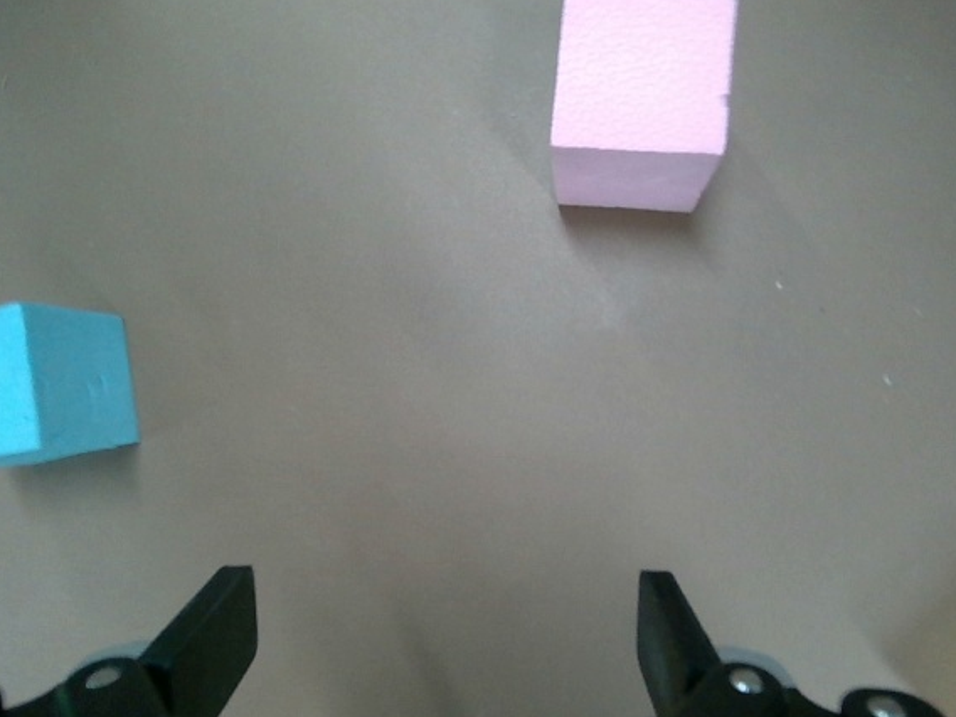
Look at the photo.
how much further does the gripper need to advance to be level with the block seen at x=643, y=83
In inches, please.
Approx. 3.1 inches.
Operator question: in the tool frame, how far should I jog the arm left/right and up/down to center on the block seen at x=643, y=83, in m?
Shift 0.063 metres right and 0.144 metres up.
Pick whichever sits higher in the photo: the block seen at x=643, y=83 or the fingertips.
The block seen at x=643, y=83 is higher in the photo.
